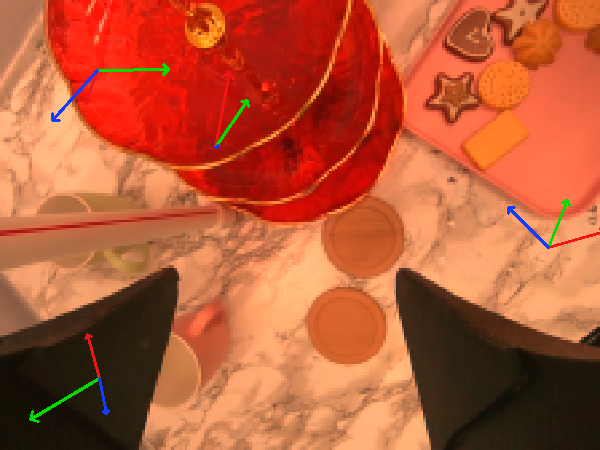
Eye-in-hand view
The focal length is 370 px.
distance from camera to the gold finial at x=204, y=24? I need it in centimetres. 19.3 cm
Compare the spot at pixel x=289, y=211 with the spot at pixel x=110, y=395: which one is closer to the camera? the spot at pixel x=110, y=395
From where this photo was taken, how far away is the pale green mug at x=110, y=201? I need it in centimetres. 41.4 cm
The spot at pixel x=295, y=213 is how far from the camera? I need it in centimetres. 39.6 cm
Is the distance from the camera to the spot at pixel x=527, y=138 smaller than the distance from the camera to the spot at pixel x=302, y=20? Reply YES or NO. NO
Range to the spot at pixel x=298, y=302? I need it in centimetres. 43.6 cm
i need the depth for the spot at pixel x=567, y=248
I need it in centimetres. 37.1 cm
